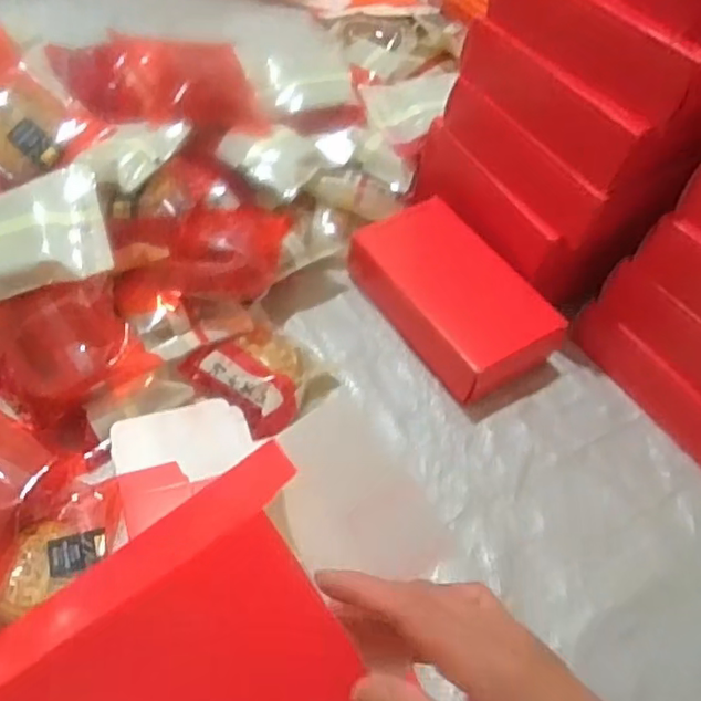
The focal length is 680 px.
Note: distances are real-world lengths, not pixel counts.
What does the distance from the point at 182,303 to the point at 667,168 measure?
1.185ft

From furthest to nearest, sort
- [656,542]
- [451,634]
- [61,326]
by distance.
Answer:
1. [656,542]
2. [61,326]
3. [451,634]

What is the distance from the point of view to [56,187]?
0.505 meters

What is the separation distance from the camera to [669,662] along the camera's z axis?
19.57 inches

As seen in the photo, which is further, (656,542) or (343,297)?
(343,297)

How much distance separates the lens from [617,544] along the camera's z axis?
0.516 meters

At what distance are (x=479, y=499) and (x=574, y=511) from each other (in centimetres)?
6.8

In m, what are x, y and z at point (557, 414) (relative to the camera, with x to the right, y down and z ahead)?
(0.163, 0.052, 0.578)

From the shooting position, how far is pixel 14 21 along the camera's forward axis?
0.804 m

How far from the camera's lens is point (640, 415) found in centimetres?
59.0

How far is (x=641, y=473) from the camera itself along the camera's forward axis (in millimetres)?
560

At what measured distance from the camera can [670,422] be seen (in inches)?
22.68

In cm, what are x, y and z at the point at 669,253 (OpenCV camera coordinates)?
(22.3, -6.8, 52.3)

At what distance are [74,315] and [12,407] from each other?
3.26 inches

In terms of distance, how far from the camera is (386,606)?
0.915 feet

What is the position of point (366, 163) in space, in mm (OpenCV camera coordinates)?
(12, -177, 659)

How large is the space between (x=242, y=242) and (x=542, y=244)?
0.242 m

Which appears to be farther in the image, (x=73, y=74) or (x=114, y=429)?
(x=73, y=74)

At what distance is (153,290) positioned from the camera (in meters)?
0.531

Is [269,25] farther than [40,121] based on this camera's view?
Yes

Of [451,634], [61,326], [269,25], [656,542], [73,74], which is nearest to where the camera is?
[451,634]

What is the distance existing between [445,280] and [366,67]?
1.078 feet

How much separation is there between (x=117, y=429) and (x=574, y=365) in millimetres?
382
